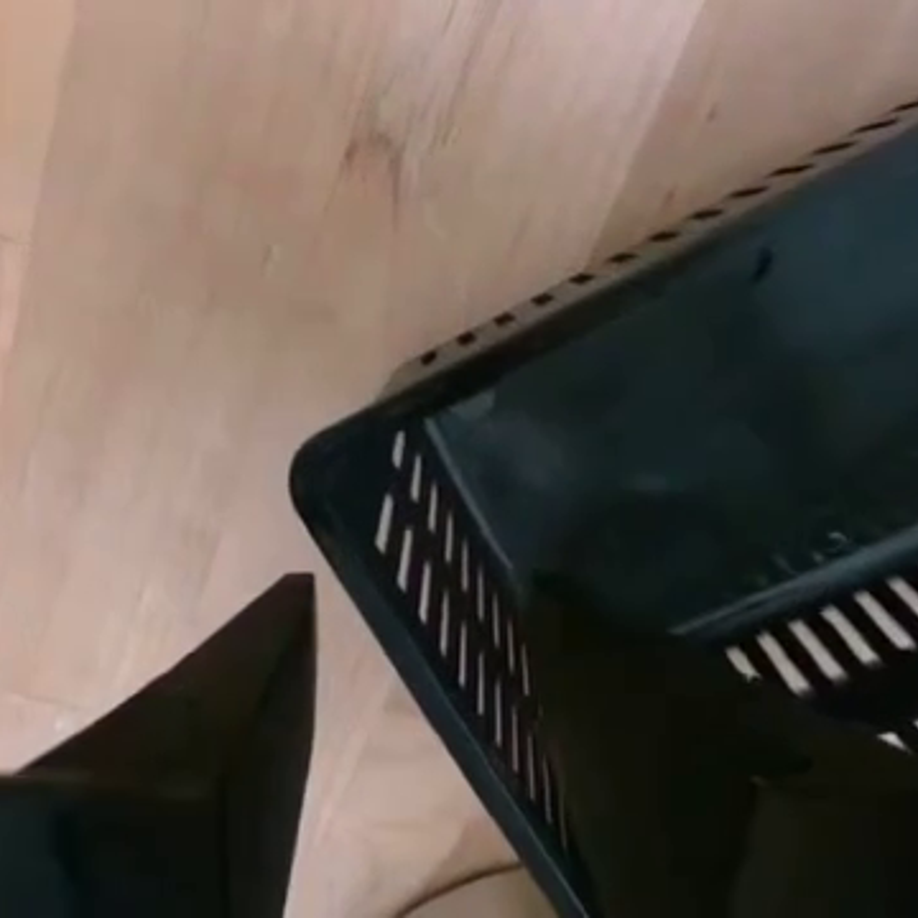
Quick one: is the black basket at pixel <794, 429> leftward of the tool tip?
No.

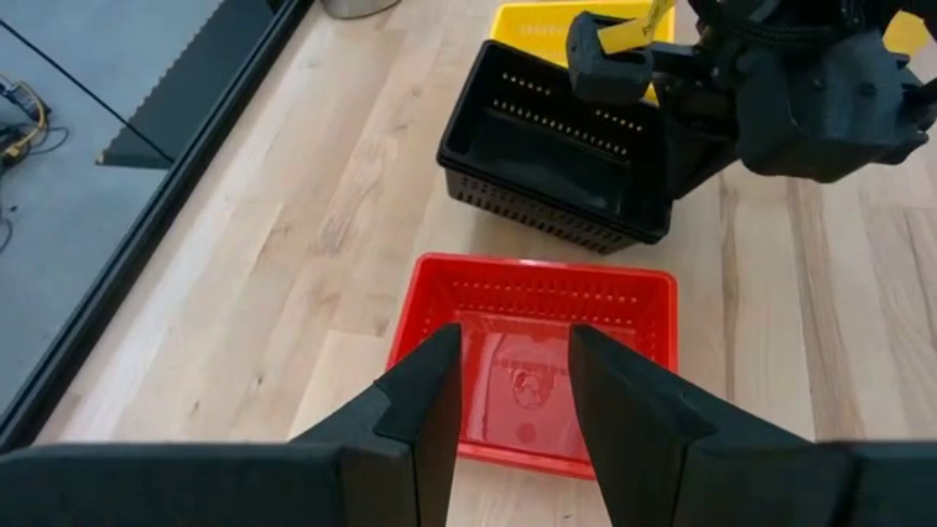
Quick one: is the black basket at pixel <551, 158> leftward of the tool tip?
No.

